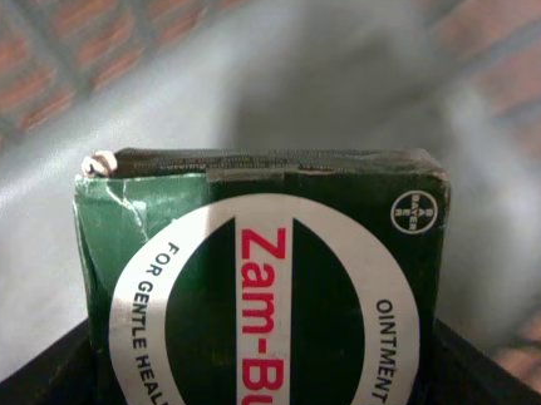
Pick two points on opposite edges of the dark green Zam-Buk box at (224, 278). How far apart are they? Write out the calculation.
True size ≈ 6.0 cm
Edge pixels: (85, 278), (437, 278)
Apparent size = 437 - 85 = 352 px
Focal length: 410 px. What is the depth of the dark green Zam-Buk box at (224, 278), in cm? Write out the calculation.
Distance = focal length × true size / apparent size = 410 × 6.0 / 352 = 7.0 cm
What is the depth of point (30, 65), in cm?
15.1
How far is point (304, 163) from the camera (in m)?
0.071
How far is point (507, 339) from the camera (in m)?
0.218
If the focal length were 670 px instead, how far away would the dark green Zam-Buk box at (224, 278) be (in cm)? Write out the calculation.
Distance = focal length × true size / apparent size = 670 × 6.0 / 352 = 11.4 cm
